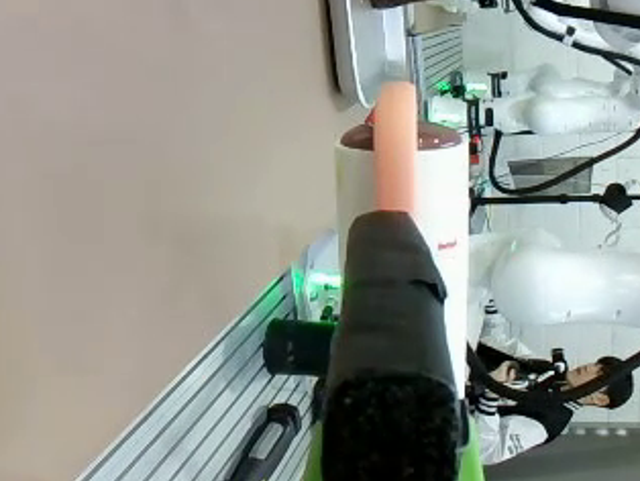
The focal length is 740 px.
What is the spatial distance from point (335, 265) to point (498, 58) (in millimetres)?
2814

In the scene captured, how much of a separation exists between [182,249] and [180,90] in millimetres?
111

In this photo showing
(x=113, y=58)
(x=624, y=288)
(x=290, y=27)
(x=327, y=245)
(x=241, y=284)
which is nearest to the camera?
(x=113, y=58)

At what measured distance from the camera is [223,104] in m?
0.56

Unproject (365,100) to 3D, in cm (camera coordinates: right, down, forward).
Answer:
(5.5, -16.8, 87.8)

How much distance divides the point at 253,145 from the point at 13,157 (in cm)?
29.6

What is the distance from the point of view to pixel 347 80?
2.642ft

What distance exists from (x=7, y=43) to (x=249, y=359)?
662mm

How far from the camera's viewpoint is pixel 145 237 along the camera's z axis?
466 mm

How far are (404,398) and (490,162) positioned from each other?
8.742ft

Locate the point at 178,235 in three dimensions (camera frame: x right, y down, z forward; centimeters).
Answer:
(-9.8, -0.3, 50.7)

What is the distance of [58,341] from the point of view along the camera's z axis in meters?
0.38

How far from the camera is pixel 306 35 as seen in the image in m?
0.74

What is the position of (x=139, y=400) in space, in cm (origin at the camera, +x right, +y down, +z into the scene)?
(-11.5, 10.2, 45.7)

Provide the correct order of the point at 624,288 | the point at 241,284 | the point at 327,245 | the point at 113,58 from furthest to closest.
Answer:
the point at 327,245
the point at 624,288
the point at 241,284
the point at 113,58

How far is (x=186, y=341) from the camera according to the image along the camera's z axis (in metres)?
0.52

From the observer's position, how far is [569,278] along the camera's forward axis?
100.6 centimetres

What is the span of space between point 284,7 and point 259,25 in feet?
0.21

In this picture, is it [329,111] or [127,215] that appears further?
[329,111]

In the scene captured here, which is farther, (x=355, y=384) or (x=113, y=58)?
(x=113, y=58)

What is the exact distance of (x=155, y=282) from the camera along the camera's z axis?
478mm

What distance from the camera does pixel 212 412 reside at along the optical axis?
843 mm

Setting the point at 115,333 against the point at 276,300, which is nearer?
the point at 115,333
